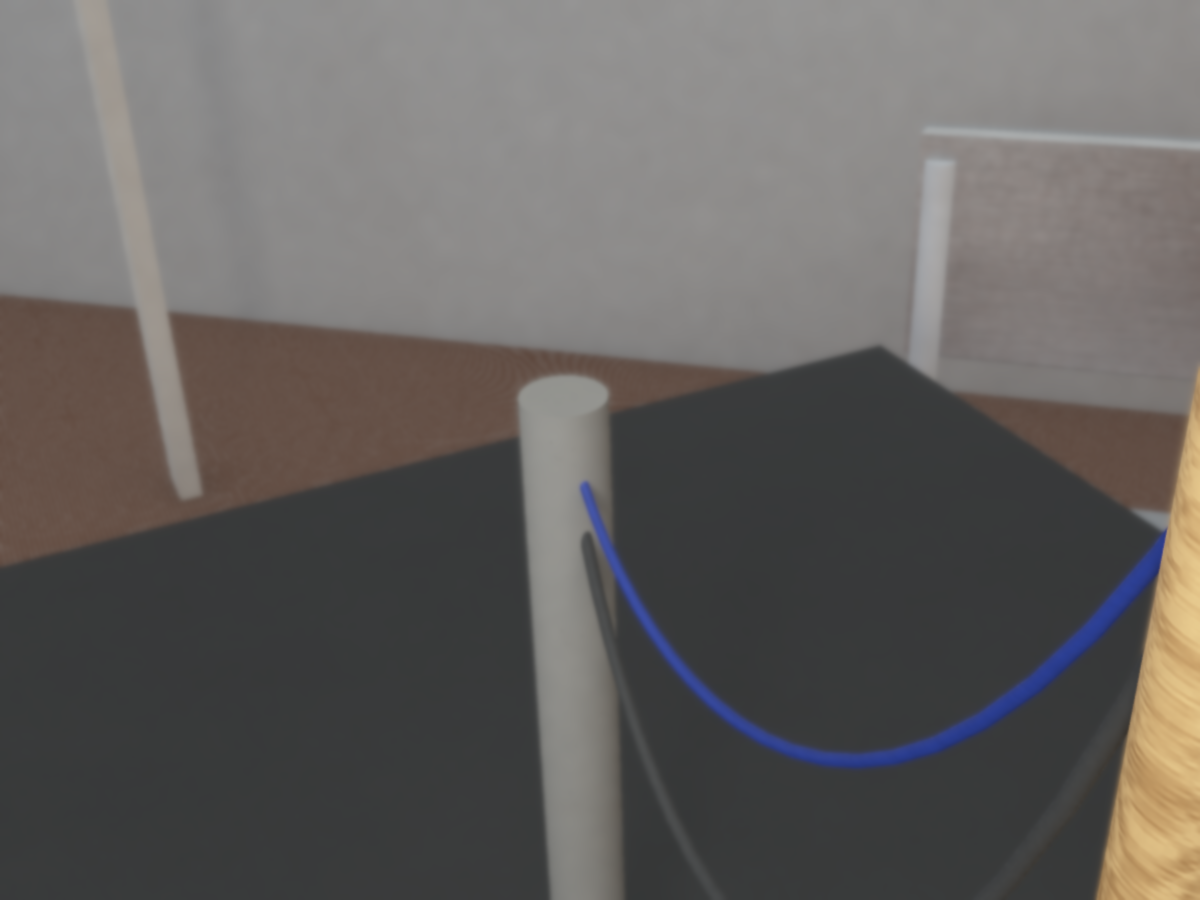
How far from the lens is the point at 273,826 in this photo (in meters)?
0.69

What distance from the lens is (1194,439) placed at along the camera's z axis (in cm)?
18.6

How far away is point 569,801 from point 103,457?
227.4 cm

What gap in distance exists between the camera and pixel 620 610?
0.82m

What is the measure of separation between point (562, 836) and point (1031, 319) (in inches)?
40.89

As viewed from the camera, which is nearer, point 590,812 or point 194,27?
point 590,812

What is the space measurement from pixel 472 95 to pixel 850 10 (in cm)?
70.7

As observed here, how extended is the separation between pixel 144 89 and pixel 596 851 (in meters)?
2.68

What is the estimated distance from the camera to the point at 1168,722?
20.1cm

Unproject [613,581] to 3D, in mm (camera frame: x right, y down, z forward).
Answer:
(4, 42, 465)

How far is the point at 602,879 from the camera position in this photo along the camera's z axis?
0.52m

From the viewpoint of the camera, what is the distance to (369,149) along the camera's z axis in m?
2.81

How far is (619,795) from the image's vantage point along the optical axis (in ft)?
1.67

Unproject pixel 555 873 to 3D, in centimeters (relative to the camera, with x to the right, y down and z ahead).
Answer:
(-1.6, 15.1, 52.1)

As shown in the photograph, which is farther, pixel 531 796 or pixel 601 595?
pixel 531 796

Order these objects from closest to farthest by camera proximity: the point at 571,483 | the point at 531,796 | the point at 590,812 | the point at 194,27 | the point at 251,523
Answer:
1. the point at 571,483
2. the point at 590,812
3. the point at 531,796
4. the point at 251,523
5. the point at 194,27

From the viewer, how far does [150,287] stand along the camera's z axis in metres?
2.27

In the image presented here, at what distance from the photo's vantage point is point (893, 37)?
7.989 ft

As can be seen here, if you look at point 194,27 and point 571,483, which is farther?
point 194,27

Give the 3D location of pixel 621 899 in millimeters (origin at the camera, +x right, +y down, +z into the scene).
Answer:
(8, 163, 532)

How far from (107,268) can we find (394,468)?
238.3 centimetres

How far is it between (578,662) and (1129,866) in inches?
10.44

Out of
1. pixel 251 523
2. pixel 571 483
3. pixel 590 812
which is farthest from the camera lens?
pixel 251 523
